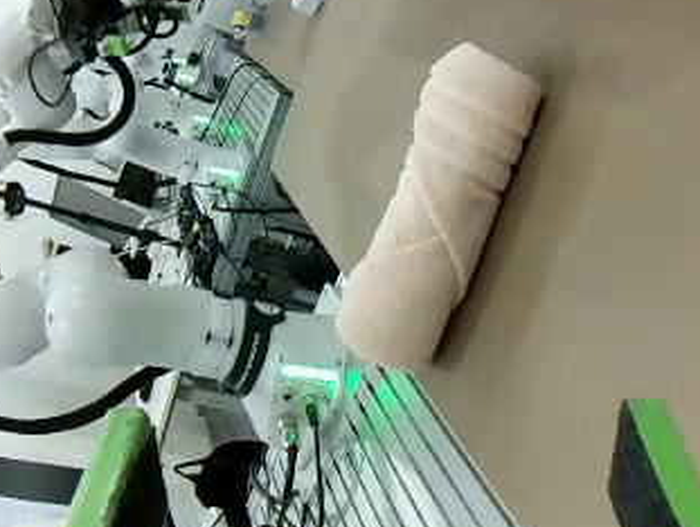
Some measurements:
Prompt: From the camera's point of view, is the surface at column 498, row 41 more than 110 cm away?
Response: no

